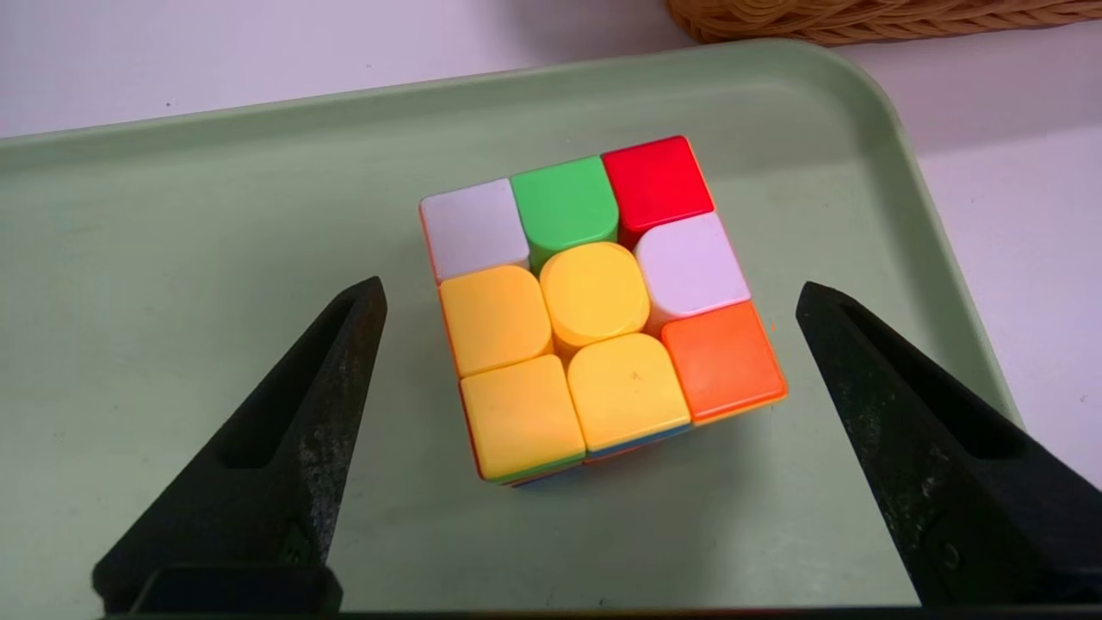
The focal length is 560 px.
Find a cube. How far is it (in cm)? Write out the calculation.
Pixel: (594, 311)
Opposite edges: (547, 307), (643, 277)
Span in the image = √((643 - 547)² + (307 - 277)²) = 101 px
True span ≈ 1.9 cm
Depth = focal length · true span / span in the image = 560 · 1.9 / 101 = 10.5 cm
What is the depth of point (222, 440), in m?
0.077
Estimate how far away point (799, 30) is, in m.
0.177
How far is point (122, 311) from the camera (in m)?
0.161
